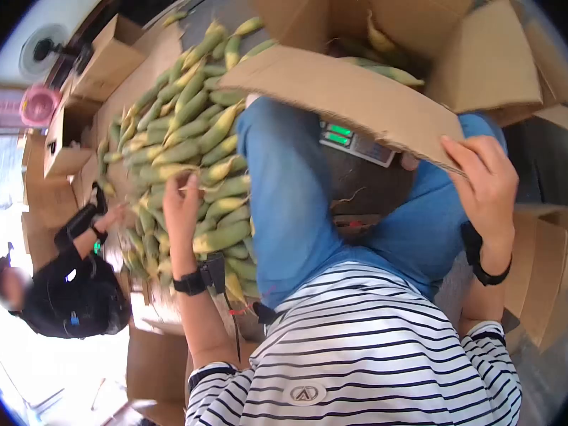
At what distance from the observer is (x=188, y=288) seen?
0.31 meters

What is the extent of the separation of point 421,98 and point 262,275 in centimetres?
38.3

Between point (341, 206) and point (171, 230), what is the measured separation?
0.75 m

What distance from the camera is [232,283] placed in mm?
709

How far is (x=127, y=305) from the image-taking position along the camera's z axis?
29.70 inches

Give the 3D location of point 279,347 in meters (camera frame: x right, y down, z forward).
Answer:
(-0.006, 0.165, 0.233)

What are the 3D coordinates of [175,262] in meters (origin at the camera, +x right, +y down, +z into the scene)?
(-0.169, 0.075, 0.304)

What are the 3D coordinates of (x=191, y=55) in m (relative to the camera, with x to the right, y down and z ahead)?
(-0.388, -0.666, 0.676)

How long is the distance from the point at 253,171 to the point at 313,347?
9.13 inches

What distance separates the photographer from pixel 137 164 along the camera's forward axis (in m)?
0.76

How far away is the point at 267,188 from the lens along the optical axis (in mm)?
283

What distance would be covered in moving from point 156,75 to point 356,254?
51.56 inches

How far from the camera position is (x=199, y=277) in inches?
12.84

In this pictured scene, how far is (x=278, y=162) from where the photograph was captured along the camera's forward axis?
26.5cm

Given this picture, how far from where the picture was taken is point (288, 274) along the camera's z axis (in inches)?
13.72

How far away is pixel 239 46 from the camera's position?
2.286 ft
